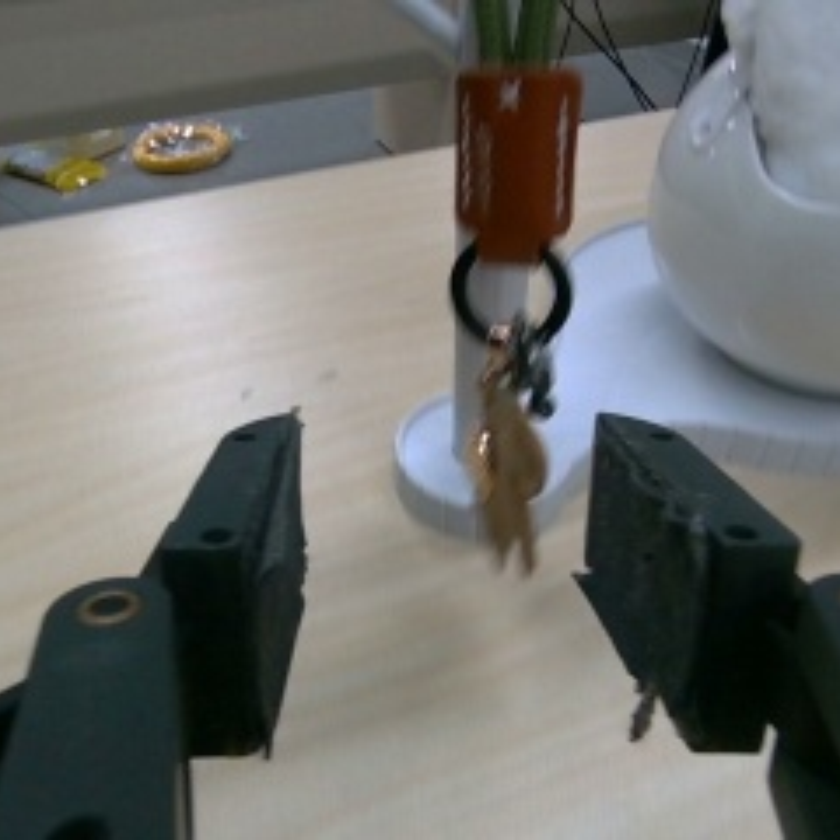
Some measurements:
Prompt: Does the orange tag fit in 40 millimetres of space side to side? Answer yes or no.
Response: Yes.

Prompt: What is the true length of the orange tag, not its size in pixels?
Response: 41 millimetres.

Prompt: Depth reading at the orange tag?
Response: 162 millimetres.

